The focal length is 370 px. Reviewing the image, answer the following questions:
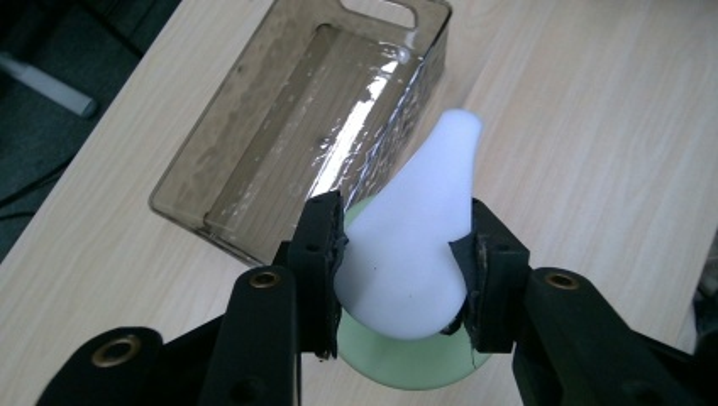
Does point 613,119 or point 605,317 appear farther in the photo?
point 613,119

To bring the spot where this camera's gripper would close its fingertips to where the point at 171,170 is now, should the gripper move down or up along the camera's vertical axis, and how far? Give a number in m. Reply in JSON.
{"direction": "up", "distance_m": 0.035}

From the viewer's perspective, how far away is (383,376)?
6.03 inches

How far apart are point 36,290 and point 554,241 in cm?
51.7

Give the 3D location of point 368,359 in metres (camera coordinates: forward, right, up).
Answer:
(0.157, 0.004, -0.067)

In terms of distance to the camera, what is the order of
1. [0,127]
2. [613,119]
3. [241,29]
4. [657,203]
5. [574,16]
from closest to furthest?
[657,203] → [613,119] → [574,16] → [241,29] → [0,127]

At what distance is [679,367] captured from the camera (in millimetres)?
61

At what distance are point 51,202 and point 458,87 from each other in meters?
0.461

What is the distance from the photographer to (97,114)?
1.212 meters

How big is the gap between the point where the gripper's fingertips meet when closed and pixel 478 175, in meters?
0.246

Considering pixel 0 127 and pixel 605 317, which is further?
pixel 0 127

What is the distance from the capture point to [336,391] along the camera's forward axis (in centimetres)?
31.2

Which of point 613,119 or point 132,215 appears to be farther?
point 132,215

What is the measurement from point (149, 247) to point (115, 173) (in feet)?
0.332

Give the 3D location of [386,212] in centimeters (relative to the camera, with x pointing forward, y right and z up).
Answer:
(9.9, 0.7, -0.2)

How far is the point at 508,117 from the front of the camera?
1.127ft

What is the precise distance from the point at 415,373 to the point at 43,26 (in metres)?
1.841

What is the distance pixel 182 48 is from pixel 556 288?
48.6 cm

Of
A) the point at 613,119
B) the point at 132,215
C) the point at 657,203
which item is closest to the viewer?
the point at 657,203

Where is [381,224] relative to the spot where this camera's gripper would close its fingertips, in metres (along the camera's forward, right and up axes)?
(-0.015, -0.004, 0.002)

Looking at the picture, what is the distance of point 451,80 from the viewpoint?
1.192ft

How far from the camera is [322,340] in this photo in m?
0.082

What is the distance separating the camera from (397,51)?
381 mm

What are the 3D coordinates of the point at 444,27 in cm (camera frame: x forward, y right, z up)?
(29.3, 6.8, 14.0)

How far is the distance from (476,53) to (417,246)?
0.333 metres

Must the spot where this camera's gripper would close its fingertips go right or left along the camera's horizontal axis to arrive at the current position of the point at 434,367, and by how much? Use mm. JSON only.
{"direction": "right", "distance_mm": 21}

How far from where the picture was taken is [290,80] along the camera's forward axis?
0.394 m
